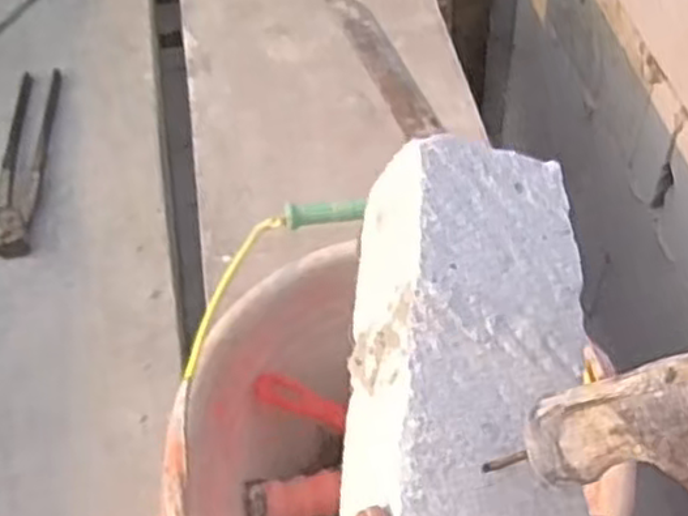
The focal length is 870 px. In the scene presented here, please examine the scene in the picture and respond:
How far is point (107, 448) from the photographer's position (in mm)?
751

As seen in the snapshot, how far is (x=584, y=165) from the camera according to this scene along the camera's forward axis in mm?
1456

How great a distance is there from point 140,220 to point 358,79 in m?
0.286

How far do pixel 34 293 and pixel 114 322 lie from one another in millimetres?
86

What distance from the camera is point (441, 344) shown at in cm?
31.0

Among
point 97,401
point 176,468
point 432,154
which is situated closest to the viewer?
point 432,154

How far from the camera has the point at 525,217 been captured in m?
0.347

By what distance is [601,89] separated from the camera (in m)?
1.336

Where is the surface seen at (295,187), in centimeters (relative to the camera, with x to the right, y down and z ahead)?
(-4.7, -7.3, 90.7)

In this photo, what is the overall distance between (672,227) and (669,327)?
0.519ft

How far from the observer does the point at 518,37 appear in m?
1.741

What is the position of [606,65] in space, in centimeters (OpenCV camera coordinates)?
(40.5, -29.7, 129.8)

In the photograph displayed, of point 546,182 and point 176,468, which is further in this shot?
point 176,468

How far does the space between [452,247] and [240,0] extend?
83.8 cm

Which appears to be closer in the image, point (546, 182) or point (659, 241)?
point (546, 182)

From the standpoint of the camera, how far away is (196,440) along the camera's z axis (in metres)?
0.538

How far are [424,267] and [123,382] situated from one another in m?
0.523

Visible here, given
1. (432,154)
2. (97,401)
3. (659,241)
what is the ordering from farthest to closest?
1. (659,241)
2. (97,401)
3. (432,154)

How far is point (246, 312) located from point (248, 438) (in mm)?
87

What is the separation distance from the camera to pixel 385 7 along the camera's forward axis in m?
1.048

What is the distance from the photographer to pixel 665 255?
3.967 ft

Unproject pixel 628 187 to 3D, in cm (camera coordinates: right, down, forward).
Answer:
(43.5, -10.8, 128.4)
